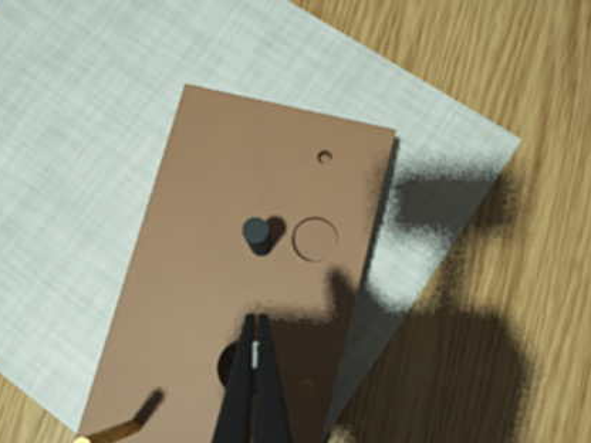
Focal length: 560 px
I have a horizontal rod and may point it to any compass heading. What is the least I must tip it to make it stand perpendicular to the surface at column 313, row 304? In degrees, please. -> 90
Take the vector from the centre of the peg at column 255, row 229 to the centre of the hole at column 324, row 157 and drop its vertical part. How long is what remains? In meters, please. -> 0.055
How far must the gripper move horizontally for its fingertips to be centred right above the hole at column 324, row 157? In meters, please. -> 0.092
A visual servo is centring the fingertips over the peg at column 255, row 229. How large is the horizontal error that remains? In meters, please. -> 0.046
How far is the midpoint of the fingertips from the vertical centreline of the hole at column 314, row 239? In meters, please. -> 0.050
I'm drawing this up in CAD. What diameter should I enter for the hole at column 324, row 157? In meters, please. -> 0.007
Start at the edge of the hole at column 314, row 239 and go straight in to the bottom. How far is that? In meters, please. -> 0.006
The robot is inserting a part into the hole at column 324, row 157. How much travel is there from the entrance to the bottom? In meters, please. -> 0.008
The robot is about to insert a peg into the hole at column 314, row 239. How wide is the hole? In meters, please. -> 0.023
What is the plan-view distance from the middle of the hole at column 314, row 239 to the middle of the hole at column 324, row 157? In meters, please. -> 0.043
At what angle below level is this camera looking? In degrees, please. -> 76
